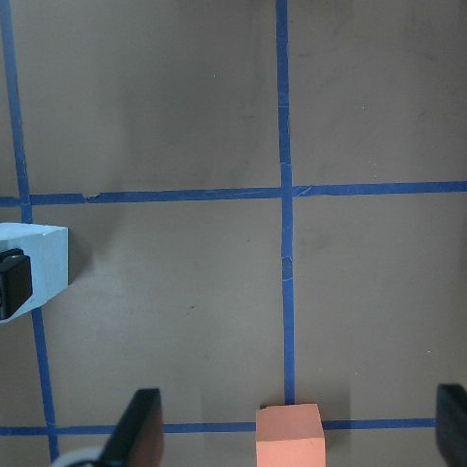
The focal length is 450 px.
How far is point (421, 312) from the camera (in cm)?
43.6
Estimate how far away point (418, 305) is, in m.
0.435
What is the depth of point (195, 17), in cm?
39.1
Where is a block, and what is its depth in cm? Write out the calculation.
Location: (290, 432)
Edge pixels: (256, 435), (323, 435)
Apparent size = 323 - 256 = 67 px
Real size ≈ 6.0 cm
Distance from the camera = focal length · real size / apparent size = 450 · 6.0 / 67 = 40.3 cm
